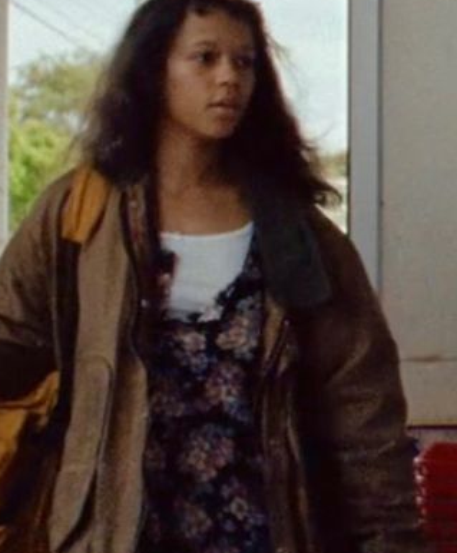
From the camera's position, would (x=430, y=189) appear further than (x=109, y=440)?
Yes

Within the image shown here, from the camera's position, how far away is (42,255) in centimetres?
317

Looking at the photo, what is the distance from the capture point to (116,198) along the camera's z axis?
10.3 ft

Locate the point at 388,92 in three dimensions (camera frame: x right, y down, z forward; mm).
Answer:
(284, -325, 3595)

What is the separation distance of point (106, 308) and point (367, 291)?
0.43 m

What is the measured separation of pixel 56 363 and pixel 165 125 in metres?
0.41

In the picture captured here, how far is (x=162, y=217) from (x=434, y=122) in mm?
669

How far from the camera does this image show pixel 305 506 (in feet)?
9.96

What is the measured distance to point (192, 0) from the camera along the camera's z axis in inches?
125

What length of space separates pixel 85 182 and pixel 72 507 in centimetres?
52

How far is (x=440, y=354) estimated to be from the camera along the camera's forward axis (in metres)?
3.60

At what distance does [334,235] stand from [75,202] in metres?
0.41

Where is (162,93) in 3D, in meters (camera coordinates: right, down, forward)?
(-0.10, -0.29, 3.17)

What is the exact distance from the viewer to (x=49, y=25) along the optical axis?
49.8 feet

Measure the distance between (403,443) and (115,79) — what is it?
723mm

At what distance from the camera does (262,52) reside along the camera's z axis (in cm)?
323

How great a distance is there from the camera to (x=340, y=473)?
3131mm

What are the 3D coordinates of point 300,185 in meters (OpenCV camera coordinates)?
(0.11, -0.15, 3.24)

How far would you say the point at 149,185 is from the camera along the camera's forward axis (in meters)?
3.15
